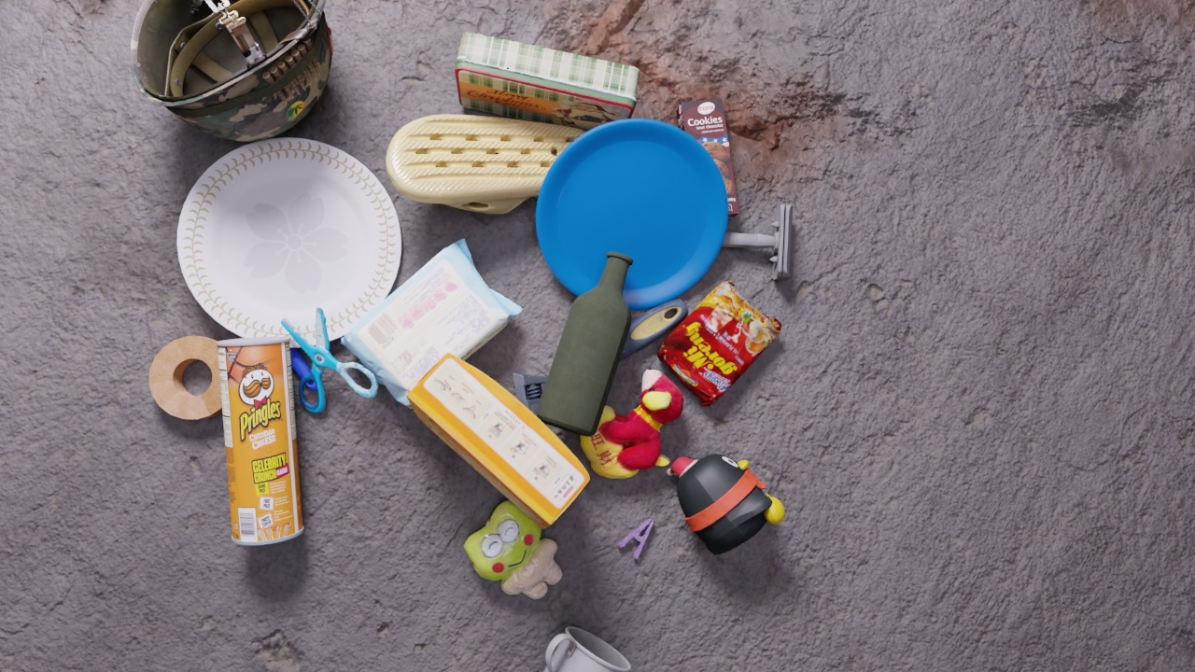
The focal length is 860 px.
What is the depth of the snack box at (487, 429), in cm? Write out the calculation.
Edges: (426, 372), (572, 503)
True span ≈ 21.0 cm
Span in pixels = √((572 − 426)² + (503 − 372)²) = 196 px
Depth = focal length × true span ÷ span in pixels = 860 × 21.0 ÷ 196 = 92.1 cm
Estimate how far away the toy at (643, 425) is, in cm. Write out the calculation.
Edges: (594, 472), (682, 393)
True span ≈ 13.6 cm
Span in pixels = √((682 − 594)² + (472 − 393)²) = 118 px
Depth = focal length × true span ÷ span in pixels = 860 × 13.6 ÷ 118 = 99.1 cm
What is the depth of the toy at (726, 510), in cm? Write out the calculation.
Edges: (679, 457), (730, 549)
True span ≈ 12.1 cm
Span in pixels = √((730 − 679)² + (549 − 457)²) = 105 px
Depth = focal length × true span ÷ span in pixels = 860 × 12.1 ÷ 105 = 99.1 cm
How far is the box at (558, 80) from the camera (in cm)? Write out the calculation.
Edges: (455, 69), (635, 104)
True span ≈ 21.1 cm
Span in pixels = √((635 − 455)² + (104 − 69)²) = 183 px
Depth = focal length × true span ÷ span in pixels = 860 × 21.1 ÷ 183 = 99.2 cm
